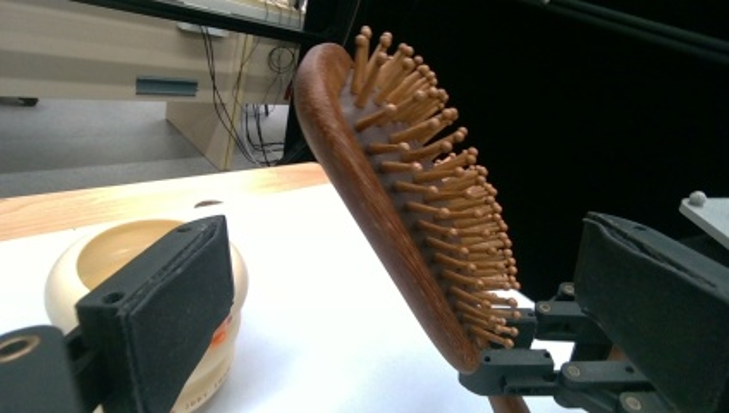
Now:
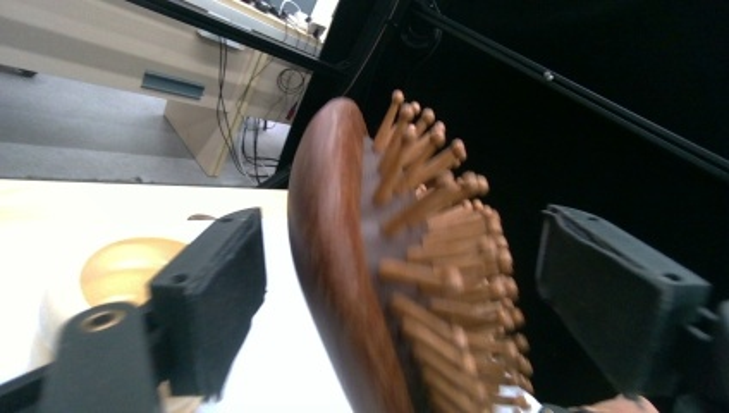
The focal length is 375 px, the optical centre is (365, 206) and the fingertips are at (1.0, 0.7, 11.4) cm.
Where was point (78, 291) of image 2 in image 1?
[75, 277]
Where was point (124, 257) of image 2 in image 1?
[124, 245]
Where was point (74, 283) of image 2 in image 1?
[73, 271]
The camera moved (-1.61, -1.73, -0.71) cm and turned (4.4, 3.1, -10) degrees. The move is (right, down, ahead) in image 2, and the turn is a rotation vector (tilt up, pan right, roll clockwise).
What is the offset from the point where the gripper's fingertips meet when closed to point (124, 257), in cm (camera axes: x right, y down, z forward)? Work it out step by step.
Match in image 1: (124, 245)
Lens distortion: small
With the camera's turn undone = (124, 245) rotated by (-4.4, -3.1, 10) degrees = (87, 230)
Disparity in x = 87 - 124 = -37 px
Pixels from centre = 87 - 365 = -278 px
Depth = (focal length * move right - pixels from centre * move ahead) / disparity = (375 * (-1.61) - (-278) * (-0.71)) / (-37) = (-603.75 - 197.38) / (-37) = -801.13 / (-37) = 21.7 cm
Right of the camera = (x - centre x) * depth / focal length = (124 - 365) * 21.7 / 375 = -13.9 cm
Down from the camera = (y - centre y) * depth / focal length = (257 - 206) * 21.7 / 375 = 3.0 cm
From the fingertips = (right, down, depth) - fingertips = (-13.9, 3.0, 21.7) - (1.0, 0.7, 11.4) = (-14.9, 2.3, 10.3) cm
Between the fingers? no
